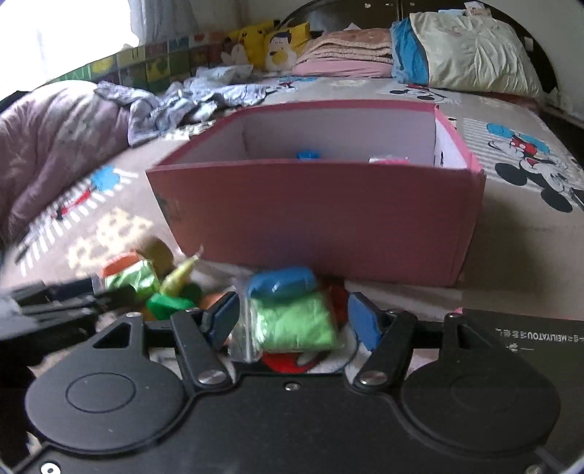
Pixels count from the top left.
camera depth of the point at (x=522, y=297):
0.174 m
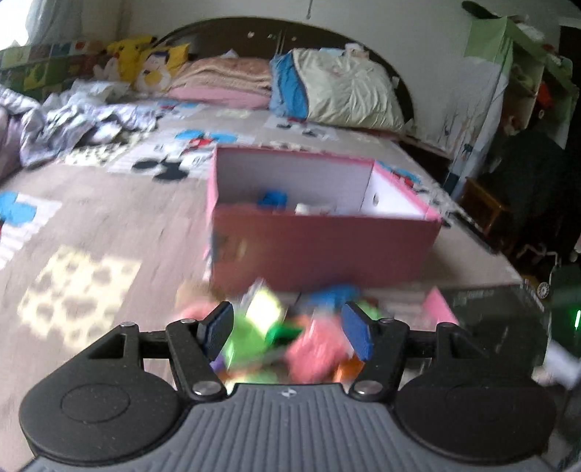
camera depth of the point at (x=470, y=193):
1.502 m
